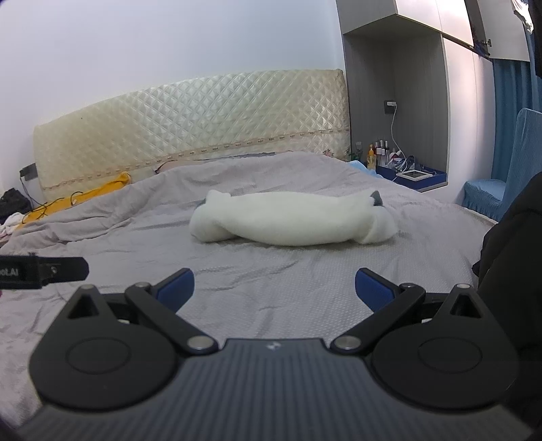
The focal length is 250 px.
Input: i need the depth for the spot at (329, 180)
Output: 91.2 cm
Input: How much further from the camera does the spot at (359, 133) appear to be than the spot at (432, 274)?
Output: 99.4 cm
Input: How far back from the lens is the spot at (236, 243)?
Output: 57.9 cm
Input: Tell me how far it is between the spot at (115, 101) and the spot at (432, 274).
Output: 129.7 cm
Input: What's farther from the viewpoint: the spot at (123, 47) or the spot at (113, 232)?
Output: The spot at (123, 47)
Input: Estimate the camera's range to the spot at (115, 101).
Output: 88.9 cm
